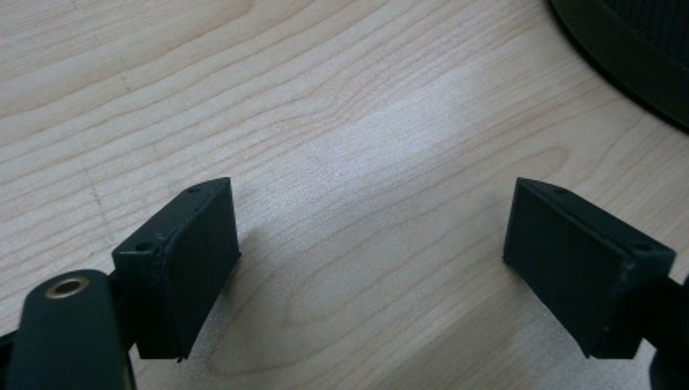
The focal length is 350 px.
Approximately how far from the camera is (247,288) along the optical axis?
9.7cm

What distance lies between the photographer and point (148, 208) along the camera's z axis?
0.107 meters

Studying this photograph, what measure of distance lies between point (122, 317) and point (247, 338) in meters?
0.038

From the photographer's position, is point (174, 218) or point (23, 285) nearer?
point (174, 218)

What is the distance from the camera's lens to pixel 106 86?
0.419 ft

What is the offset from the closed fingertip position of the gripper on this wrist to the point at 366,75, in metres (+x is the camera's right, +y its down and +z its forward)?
(-0.002, -0.052, 0.017)

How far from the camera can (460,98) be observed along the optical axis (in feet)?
0.415

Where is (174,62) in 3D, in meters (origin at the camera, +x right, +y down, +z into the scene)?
(-0.065, -0.050, 0.133)

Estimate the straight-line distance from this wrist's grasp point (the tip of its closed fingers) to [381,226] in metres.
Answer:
0.008

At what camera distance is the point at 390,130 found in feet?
0.395

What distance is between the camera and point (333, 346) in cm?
9.1

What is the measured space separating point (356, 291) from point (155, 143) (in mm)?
82

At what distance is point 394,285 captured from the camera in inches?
3.86

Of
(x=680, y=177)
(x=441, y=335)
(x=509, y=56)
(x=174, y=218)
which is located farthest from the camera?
(x=509, y=56)

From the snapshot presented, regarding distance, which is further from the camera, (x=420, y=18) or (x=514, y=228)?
(x=420, y=18)

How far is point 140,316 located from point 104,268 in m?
0.049

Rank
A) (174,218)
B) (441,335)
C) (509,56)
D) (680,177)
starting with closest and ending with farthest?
(174,218)
(441,335)
(680,177)
(509,56)

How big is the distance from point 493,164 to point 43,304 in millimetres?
116

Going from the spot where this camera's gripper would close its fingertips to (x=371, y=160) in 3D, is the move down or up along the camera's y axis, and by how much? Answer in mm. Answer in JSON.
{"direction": "up", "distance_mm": 19}

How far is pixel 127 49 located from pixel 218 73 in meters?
0.039

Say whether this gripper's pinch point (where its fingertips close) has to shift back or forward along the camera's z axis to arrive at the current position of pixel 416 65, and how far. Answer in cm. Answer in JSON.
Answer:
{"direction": "forward", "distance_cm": 2.0}

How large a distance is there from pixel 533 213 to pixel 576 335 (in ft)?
0.085

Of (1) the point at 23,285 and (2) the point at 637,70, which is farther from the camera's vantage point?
(2) the point at 637,70

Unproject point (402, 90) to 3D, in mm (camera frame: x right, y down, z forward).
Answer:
(21, -38, 128)

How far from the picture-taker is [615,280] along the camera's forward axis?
6.0 centimetres

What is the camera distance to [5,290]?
97 mm

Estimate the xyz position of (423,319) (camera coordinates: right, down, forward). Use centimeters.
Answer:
(2.1, 3.3, 9.4)
